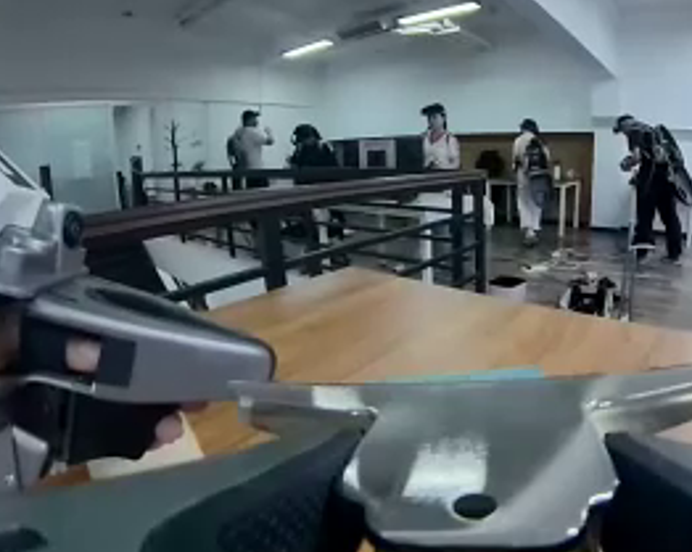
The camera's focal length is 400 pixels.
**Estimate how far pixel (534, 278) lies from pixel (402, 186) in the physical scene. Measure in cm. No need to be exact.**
225 centimeters.

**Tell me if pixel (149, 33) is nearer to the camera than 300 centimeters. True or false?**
False.

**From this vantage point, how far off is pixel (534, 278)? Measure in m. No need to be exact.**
3.26 meters.

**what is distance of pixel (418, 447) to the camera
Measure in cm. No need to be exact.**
9 centimeters.

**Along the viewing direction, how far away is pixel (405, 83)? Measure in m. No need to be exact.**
6.10 meters.

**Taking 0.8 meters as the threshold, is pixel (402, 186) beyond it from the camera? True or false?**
True.

